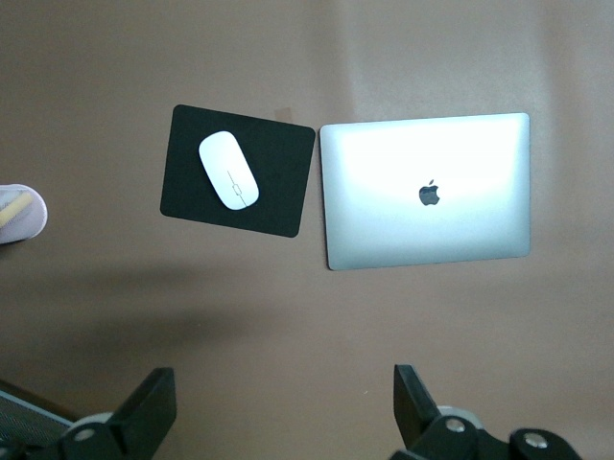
Q: In the tool frame, what's the up-or-down component of the offset to the dark apple logo at (429, 194) from the tool axis (inches)? Number only. Count up as positive.
A: 3.4
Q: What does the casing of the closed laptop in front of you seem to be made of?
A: It seems to be made of silver-coloured metal.
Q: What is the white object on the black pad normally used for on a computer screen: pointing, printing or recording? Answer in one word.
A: Pointing
Q: can u tell if the dark apple logo at (429, 194) is left or right of gripper
A: right
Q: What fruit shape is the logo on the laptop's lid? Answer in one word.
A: Apple
Q: Tell me the along-axis distance from the gripper's tips to the dark apple logo at (429, 194). [inches] Number only.
A: 15.2
